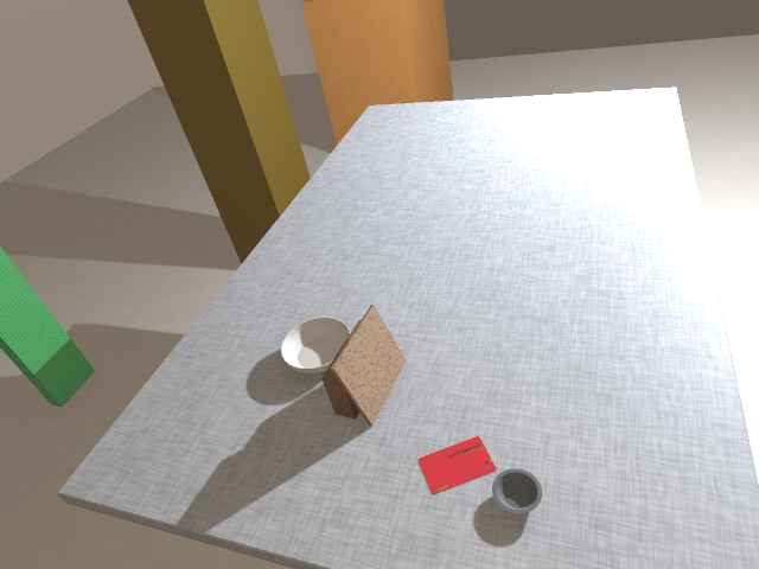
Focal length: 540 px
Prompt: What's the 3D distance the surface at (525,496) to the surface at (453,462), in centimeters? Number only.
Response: 10

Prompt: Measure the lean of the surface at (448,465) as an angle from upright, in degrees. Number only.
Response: 90

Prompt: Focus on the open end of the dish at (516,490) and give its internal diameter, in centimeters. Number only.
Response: 5

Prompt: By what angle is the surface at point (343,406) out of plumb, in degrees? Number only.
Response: 0

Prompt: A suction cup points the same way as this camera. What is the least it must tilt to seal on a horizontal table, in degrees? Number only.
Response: 52

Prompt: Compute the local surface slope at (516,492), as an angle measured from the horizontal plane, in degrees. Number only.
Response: 1

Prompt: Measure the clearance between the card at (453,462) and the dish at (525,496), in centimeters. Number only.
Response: 2

